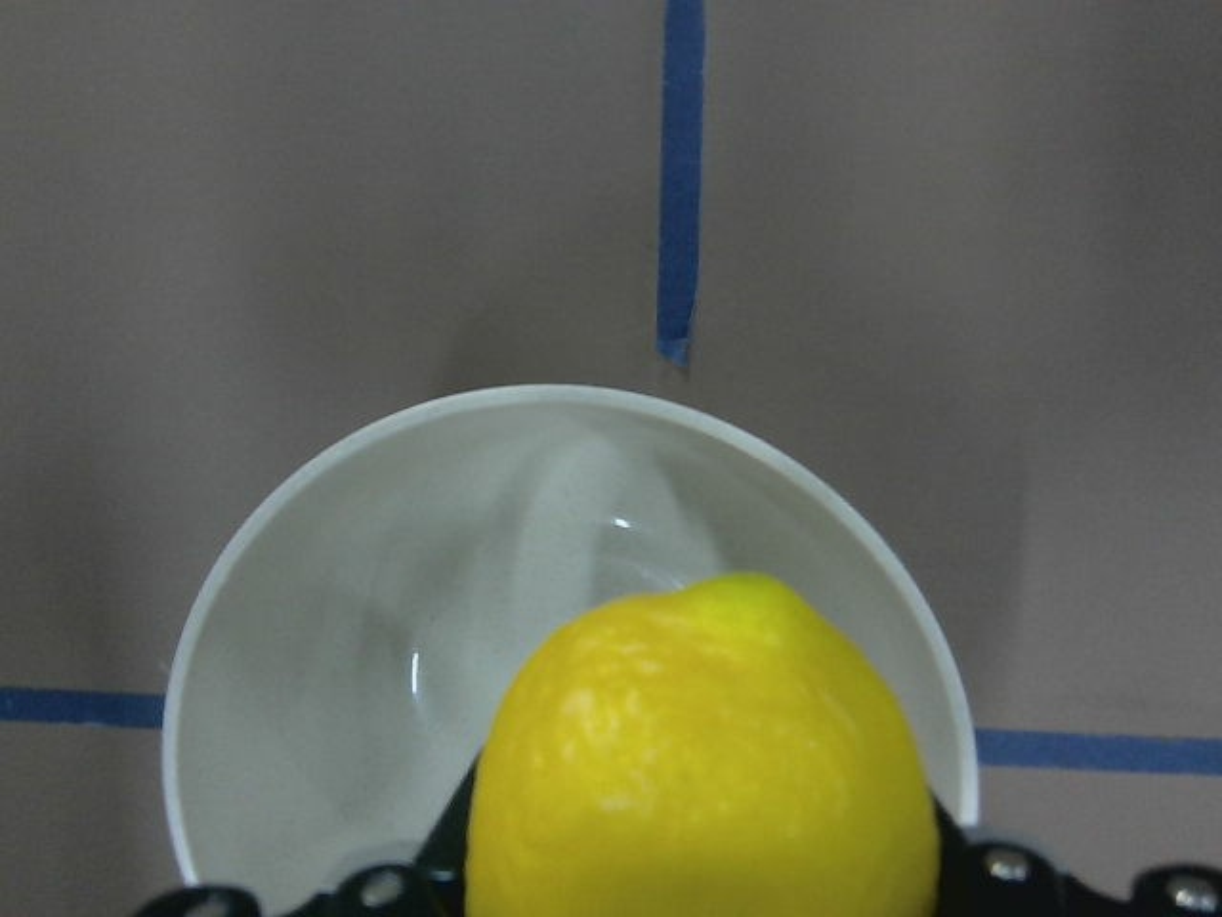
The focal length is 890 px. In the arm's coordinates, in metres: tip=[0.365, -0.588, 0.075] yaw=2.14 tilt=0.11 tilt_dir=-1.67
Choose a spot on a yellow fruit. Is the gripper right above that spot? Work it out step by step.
Yellow fruit: at (707, 763)
Going straight down, the gripper lands at: (686, 667)
Offset right in the image ~ 0.006 m
Offset up in the image ~ 0.020 m, ignoring height (the point only appears below the landing spot because of the viewpoint)
Image right, in the arm's axes = (cos(yaw), sin(yaw)) = (cos(2.14), sin(2.14)) = (-0.539, 0.842)
Image up, in the arm's axes = (-sin(yaw), cos(yaw)) = (-0.842, -0.539)
Move = offset right * image right + offset up * image up = 0.006 * (-0.539, 0.842) + 0.020 * (-0.842, -0.539) = (-0.020, -0.006) m
Goal = tip + move = (0.365, -0.588) + (-0.020, -0.006) = (0.345, -0.594) m
Length of the move = sqrt((-0.020)**2 + (-0.006)**2) = 0.021 m
Lined up (within 0.02 m)? 0.021 >= 0.02, so no
